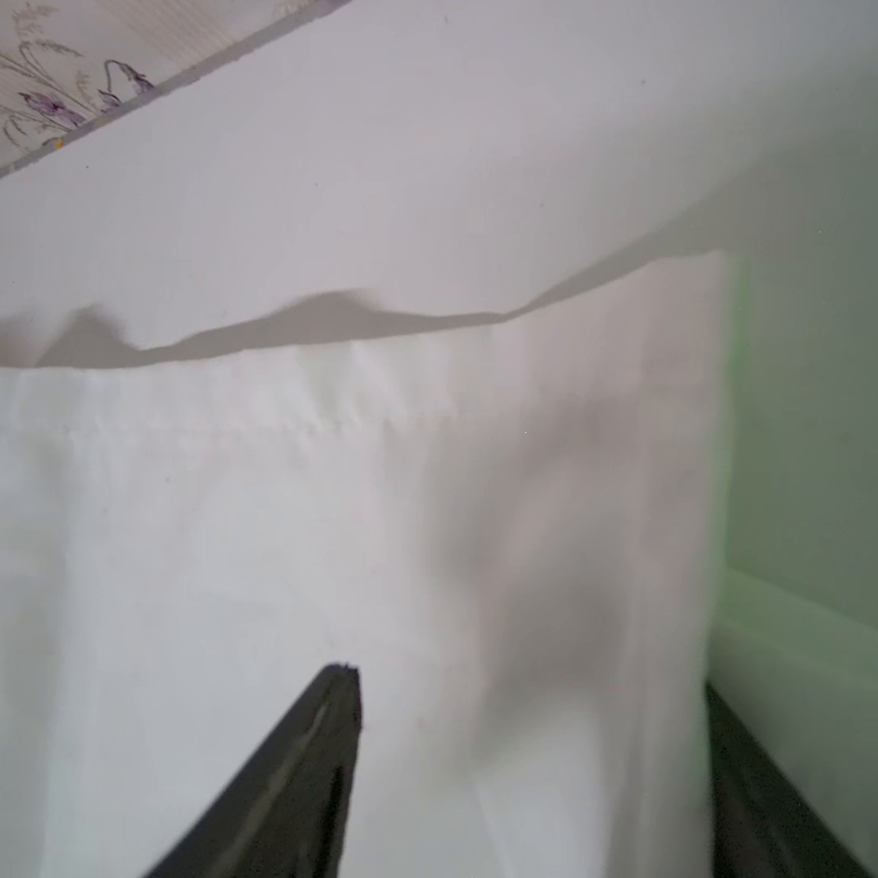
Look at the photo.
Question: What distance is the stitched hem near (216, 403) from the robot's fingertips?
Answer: It's 110 mm.

